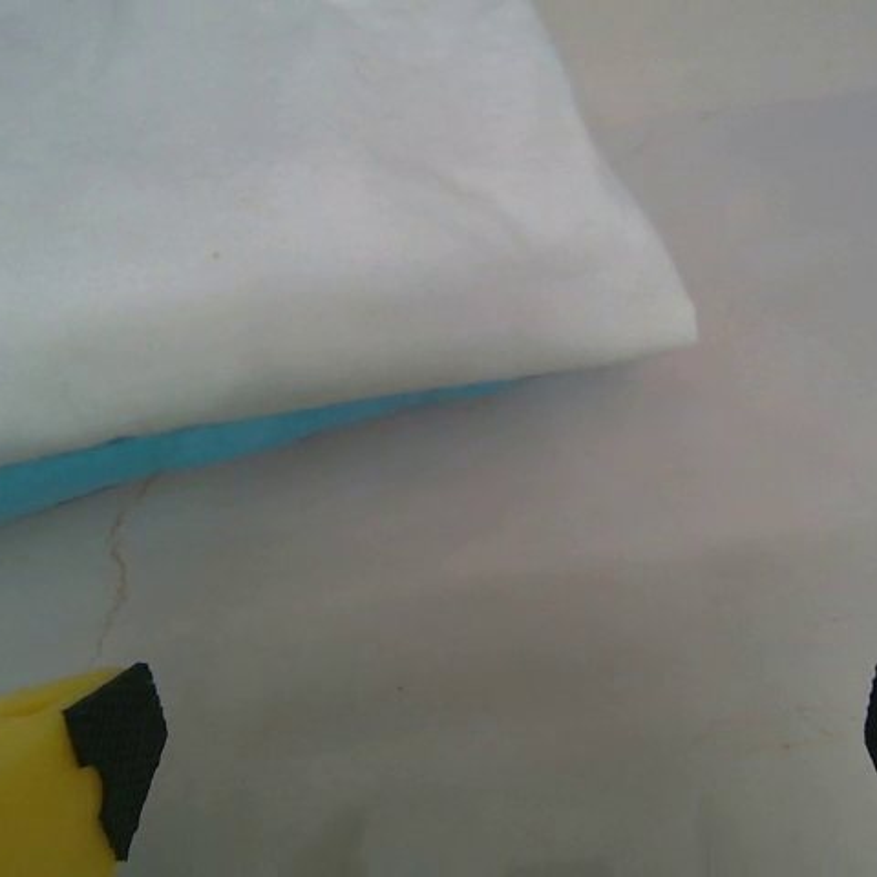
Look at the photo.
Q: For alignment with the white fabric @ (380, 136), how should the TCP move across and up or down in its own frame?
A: left: 30 millimetres, then up: 63 millimetres
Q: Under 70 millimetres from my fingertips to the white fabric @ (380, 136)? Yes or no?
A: no
